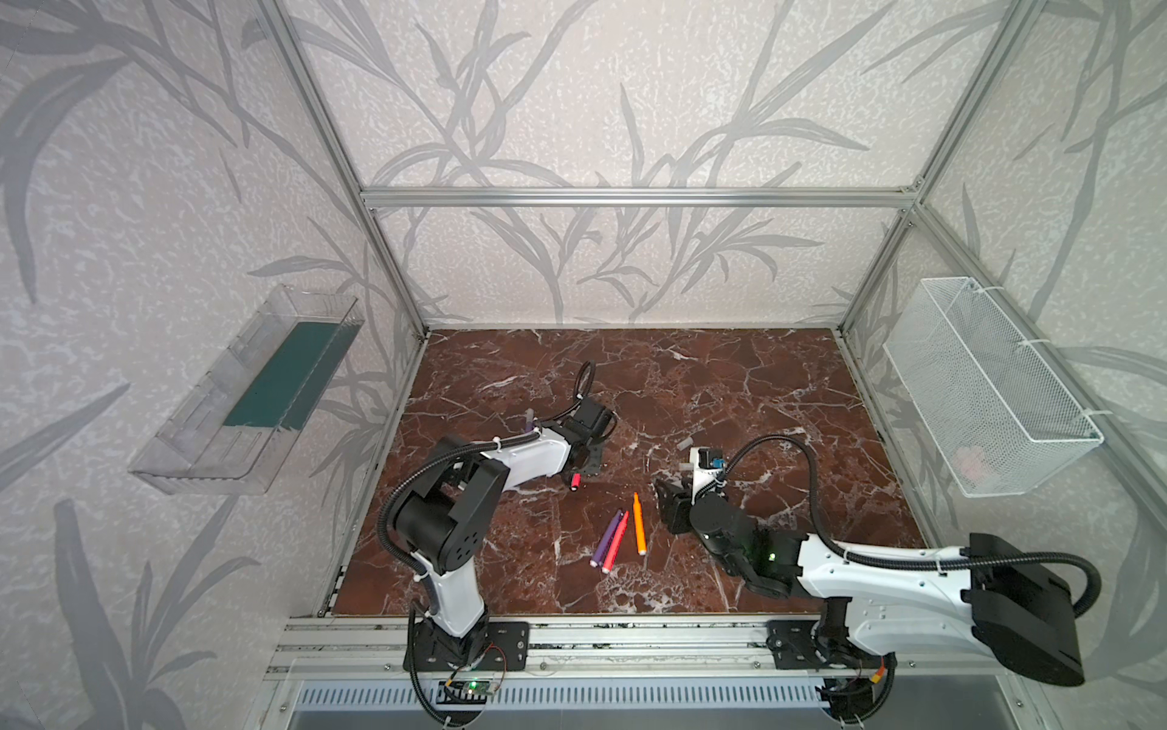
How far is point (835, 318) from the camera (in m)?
1.27
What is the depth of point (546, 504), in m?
0.92
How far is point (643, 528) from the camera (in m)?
0.88
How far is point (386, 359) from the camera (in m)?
1.12
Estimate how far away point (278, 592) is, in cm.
76.0
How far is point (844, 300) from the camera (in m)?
1.22
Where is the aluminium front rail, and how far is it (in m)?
(558, 646), 0.765 m
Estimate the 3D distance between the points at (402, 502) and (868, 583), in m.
0.54
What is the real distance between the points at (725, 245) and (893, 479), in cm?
64.3
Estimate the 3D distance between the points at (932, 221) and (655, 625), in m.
0.96
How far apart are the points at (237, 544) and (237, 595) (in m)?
0.08
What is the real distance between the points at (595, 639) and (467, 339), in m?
0.80
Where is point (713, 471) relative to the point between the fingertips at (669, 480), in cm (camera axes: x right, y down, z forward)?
5.4, -4.4, -11.3
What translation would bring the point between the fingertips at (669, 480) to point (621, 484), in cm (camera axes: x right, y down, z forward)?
-8.5, 4.2, 13.3
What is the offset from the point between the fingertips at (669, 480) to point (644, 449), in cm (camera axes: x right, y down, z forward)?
-3.3, -2.2, 18.6
